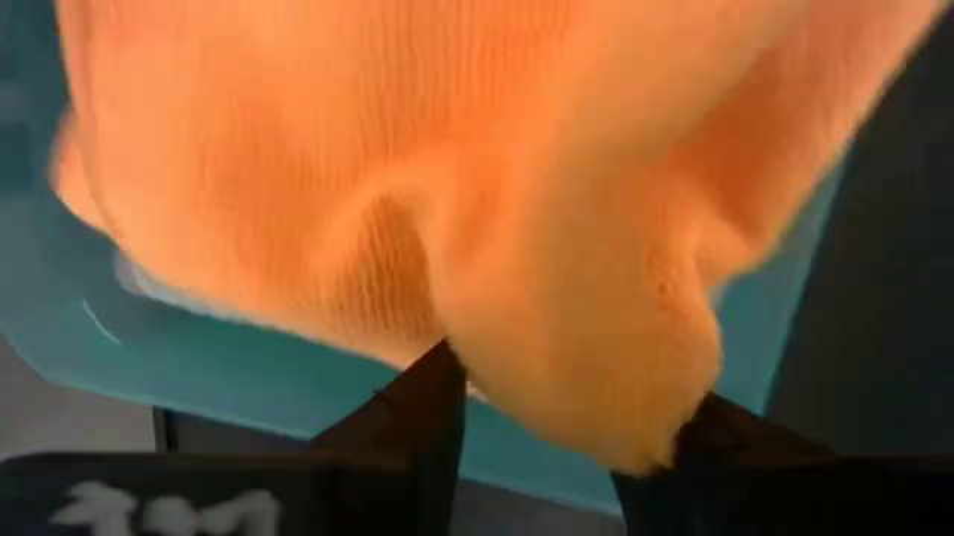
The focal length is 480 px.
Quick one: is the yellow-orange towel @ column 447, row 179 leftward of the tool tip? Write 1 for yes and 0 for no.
1
